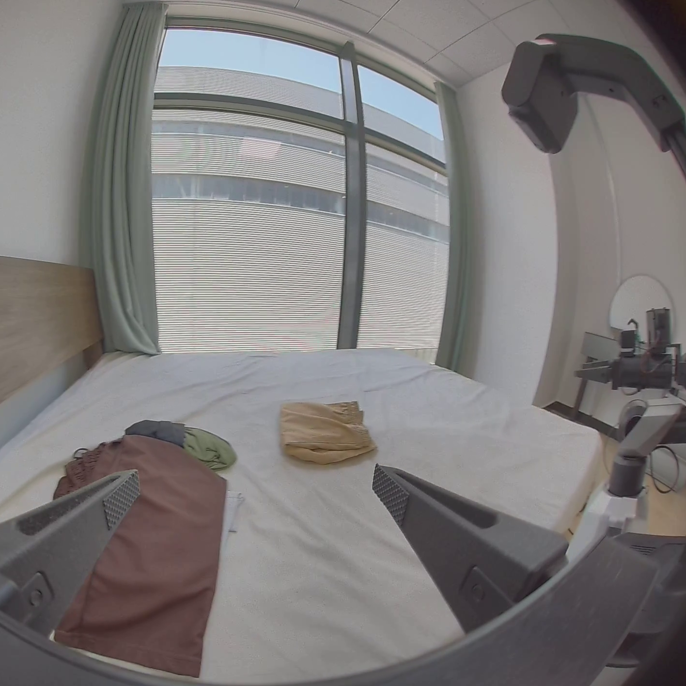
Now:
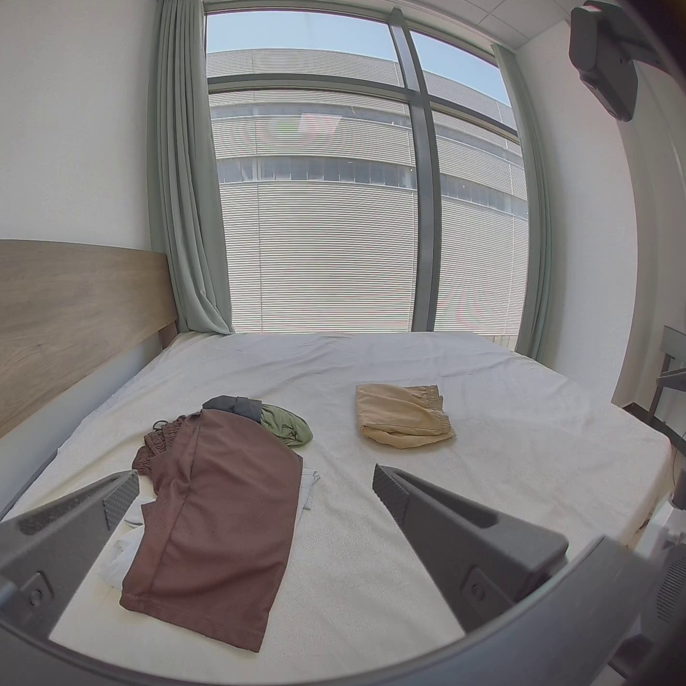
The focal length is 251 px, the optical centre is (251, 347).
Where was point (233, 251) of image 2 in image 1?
[167, 268]
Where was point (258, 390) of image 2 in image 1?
[182, 413]
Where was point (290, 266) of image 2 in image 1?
[220, 286]
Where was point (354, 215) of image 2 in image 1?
[284, 238]
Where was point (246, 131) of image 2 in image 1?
[189, 149]
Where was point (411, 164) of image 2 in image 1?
[342, 192]
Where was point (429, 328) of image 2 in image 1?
[353, 345]
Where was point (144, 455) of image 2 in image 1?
[65, 486]
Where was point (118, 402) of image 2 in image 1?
[38, 429]
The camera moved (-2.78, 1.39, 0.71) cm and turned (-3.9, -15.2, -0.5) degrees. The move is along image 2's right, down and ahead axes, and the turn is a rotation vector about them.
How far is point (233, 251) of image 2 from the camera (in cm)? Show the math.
Same point in image 1: (167, 268)
Lens distortion: small
Without the rotation = (167, 268) rotated by (3.9, 15.2, 0.5) degrees = (236, 253)
Parallax in x = 236 - 233 = 3 px, too small to triangulate
Depth by eye: about 144.2 cm
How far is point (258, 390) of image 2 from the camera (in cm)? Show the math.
Same point in image 1: (182, 413)
Lens distortion: small
Without the rotation = (182, 413) rotated by (3.9, 15.2, 0.5) degrees = (250, 393)
Parallax in x = 250 - 258 = -8 px, too small to triangulate
Depth by eye: about 76.6 cm
